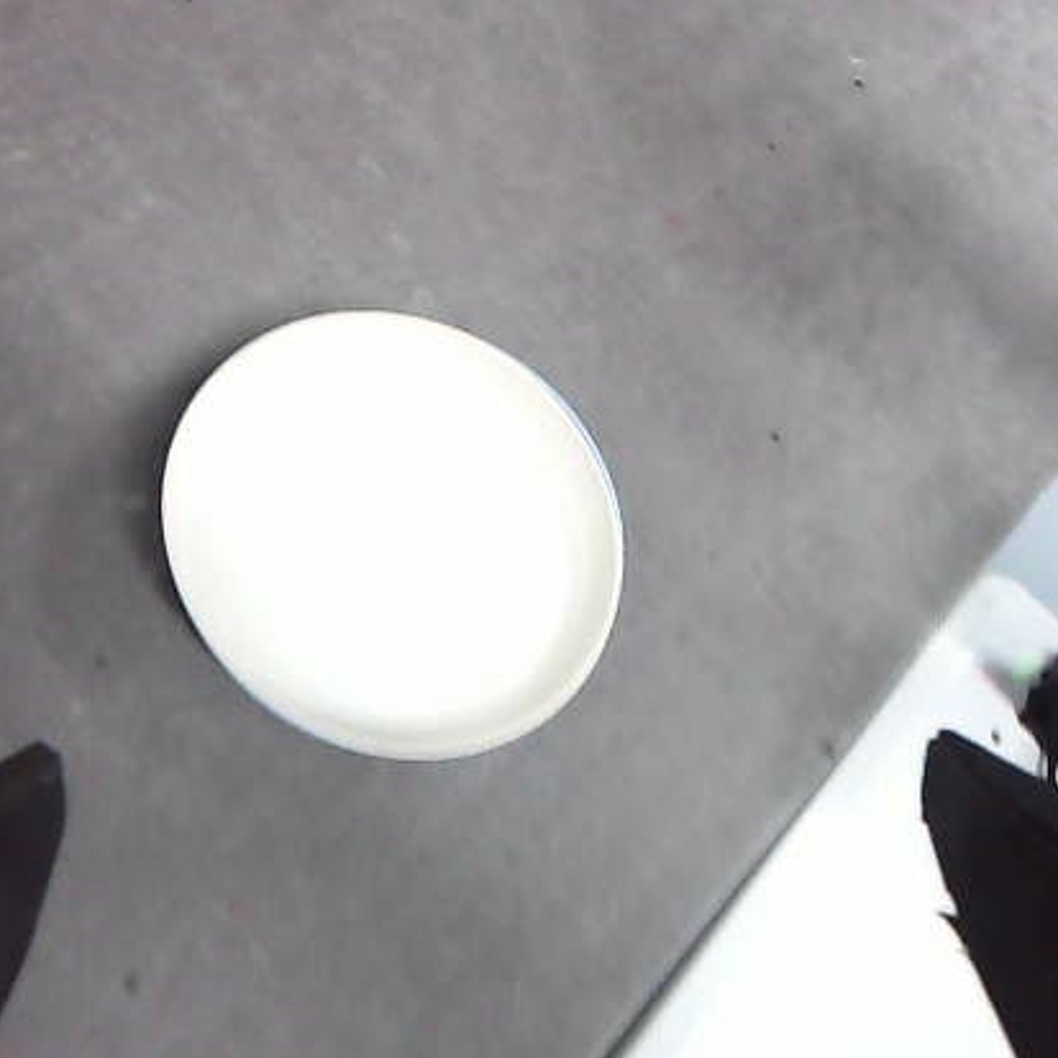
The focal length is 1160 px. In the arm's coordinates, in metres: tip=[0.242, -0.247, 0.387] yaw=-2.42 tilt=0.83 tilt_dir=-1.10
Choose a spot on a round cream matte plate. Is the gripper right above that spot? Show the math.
Round cream matte plate: pixel (390, 516)
Going straight down, the gripper lands at: (252, 969)
Offset right in the image ≈ 0.042 m
Offset up in the image ≈ 0.185 m
Image right, in the arm's axes = (cos(yaw), sin(yaw)) = (cos(-2.42), sin(-2.42)) = (-0.751, -0.661)
Image up, in the arm's axes = (-sin(yaw), cos(yaw)) = (0.661, -0.751)
Move = offset right × image right + offset up × image up = 0.042 × (-0.751, -0.661) + 0.185 × (0.661, -0.751) = (0.091, -0.167) m
New position = tip + move = (0.242, -0.247) + (0.091, -0.167) = (0.333, -0.414) m
Length of the move = √(0.091² + (-0.167)²) = 0.190 m
Lined up (within 0.02 m)? 0.190 ≥ 0.02, so no
